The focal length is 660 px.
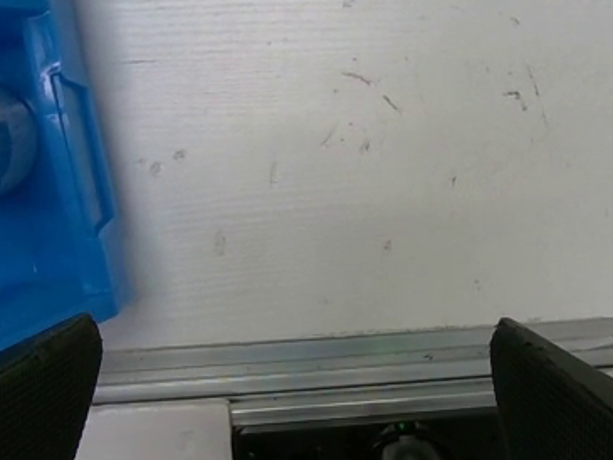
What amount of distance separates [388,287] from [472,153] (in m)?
0.087

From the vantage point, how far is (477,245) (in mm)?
365

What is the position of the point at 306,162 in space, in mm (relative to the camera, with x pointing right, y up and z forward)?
(0, 36, 356)

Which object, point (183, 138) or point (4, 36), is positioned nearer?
point (4, 36)

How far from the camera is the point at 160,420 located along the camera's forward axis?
372mm

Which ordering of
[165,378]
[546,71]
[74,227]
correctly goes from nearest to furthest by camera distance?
[74,227] < [546,71] < [165,378]

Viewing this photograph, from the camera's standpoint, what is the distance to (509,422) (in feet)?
0.430

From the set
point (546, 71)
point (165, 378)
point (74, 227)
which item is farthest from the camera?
point (165, 378)

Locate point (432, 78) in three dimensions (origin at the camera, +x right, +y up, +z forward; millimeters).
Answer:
(67, 80, 350)

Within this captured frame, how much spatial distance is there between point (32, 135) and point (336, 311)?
184 mm

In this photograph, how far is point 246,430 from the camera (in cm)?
37.6

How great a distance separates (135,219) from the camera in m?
0.358

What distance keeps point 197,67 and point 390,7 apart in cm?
10.5

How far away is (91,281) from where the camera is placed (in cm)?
30.8

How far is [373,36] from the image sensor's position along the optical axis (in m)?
0.347

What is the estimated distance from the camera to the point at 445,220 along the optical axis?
36.2 cm

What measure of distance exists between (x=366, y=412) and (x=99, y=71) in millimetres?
237

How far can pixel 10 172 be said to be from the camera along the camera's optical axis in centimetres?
32.0

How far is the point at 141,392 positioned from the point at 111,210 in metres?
0.115

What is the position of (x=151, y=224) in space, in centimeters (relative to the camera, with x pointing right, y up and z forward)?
(-8.4, 0.3, 35.9)

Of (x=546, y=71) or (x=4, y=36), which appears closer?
(x=4, y=36)

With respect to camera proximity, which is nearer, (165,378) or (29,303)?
(29,303)

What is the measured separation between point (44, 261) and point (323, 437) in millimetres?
185
